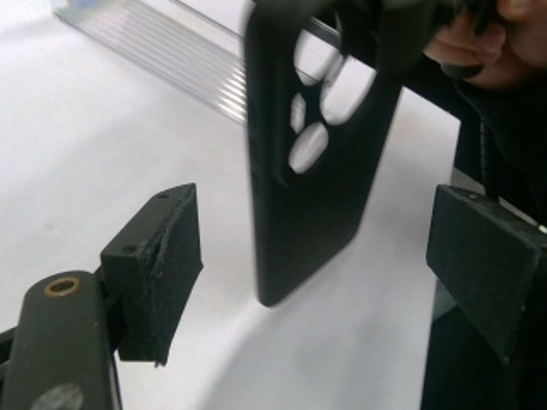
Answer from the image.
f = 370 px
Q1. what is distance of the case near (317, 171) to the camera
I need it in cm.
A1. 13.6 centimeters

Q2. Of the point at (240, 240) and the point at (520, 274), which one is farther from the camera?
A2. the point at (240, 240)

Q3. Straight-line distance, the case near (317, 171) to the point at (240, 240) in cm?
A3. 13.1 centimeters

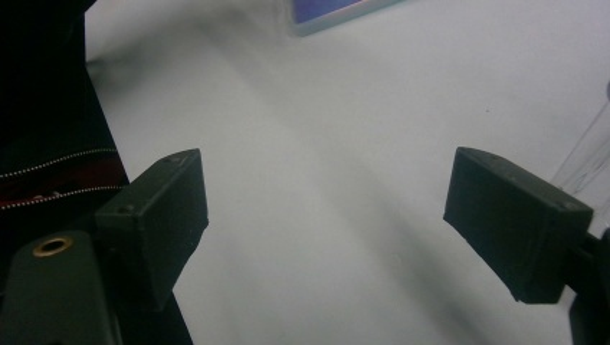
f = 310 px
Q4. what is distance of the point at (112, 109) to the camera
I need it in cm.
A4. 28.2 centimeters

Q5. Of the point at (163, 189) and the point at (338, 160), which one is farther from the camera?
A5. the point at (338, 160)

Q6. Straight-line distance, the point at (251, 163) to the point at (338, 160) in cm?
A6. 5.6 centimeters

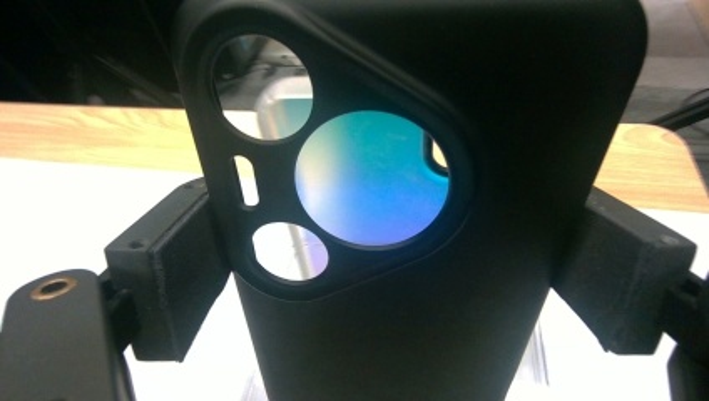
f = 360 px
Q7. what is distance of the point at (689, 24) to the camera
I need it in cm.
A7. 139.0 centimeters

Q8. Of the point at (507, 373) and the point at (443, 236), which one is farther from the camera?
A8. the point at (507, 373)

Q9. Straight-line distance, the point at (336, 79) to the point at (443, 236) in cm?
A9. 4.0 centimeters

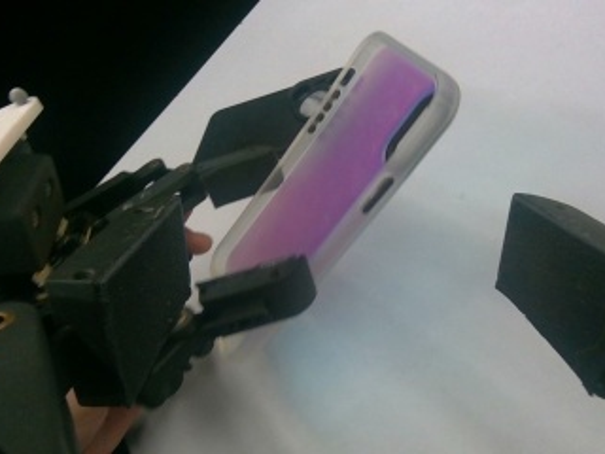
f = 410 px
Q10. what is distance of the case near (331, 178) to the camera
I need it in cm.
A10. 16.7 centimeters

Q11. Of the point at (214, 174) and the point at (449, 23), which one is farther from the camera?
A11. the point at (449, 23)

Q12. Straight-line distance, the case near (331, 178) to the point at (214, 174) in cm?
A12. 6.4 centimeters

